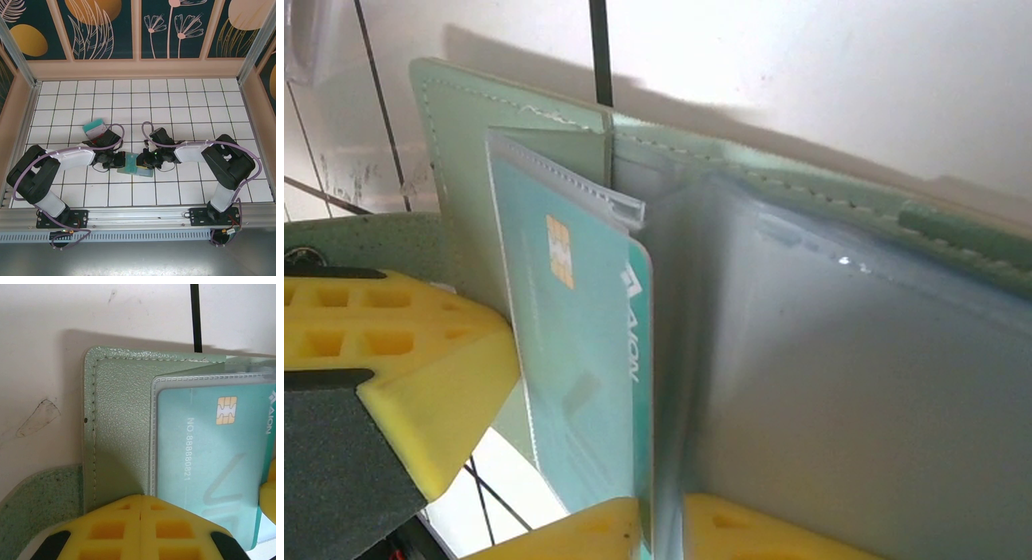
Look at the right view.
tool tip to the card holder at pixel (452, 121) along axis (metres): 0.050
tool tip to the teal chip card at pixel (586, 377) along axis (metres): 0.015
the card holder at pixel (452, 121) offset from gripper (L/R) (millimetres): 44 to the left
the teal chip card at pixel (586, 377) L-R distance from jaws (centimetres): 1.4 to the left
